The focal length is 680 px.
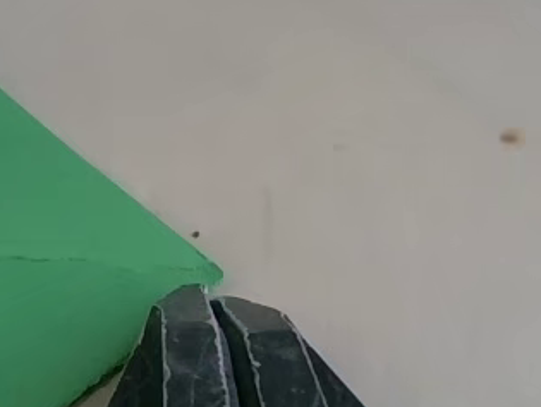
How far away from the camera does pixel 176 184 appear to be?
12.7cm

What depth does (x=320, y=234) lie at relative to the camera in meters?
0.124

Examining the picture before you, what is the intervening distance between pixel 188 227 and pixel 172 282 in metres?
0.012

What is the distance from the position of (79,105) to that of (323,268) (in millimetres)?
62

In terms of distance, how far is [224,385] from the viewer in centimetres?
6.8

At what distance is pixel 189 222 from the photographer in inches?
4.81

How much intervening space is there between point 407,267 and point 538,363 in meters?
0.025

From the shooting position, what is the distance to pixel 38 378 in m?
0.097

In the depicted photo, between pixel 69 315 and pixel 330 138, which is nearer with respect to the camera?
pixel 69 315

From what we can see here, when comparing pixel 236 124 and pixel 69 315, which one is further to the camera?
pixel 236 124

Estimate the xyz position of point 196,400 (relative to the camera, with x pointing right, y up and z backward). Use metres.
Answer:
(-0.007, -0.019, -0.065)

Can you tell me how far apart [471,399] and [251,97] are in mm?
75

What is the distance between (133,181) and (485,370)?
69mm

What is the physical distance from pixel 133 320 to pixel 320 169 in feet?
0.161

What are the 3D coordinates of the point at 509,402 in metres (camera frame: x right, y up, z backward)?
(0.035, -0.030, -0.105)

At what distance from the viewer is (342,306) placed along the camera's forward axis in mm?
114

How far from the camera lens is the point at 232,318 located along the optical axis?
81 mm

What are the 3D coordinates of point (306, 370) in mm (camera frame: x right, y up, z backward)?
(4, -18, -72)

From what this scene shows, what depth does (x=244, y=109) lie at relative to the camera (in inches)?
5.66

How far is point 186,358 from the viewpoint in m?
0.071
